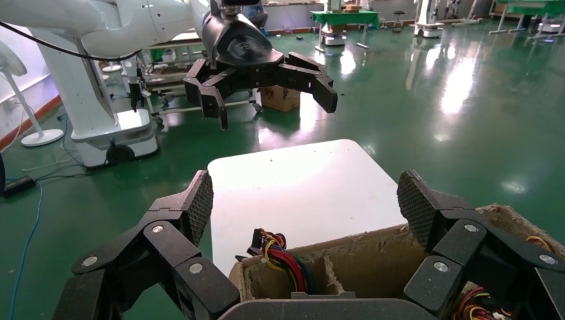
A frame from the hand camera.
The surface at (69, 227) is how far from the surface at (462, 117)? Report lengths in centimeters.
About 277.4 centimeters apart.

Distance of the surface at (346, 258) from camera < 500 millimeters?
Yep

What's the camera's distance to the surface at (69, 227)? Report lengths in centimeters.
The camera is 151.3 centimeters from the surface at (69, 227).

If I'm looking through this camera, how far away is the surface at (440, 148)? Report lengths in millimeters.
About 1949 millimeters from the camera.

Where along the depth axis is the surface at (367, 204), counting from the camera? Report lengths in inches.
Around 31.9 inches.

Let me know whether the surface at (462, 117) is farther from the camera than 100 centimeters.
Yep

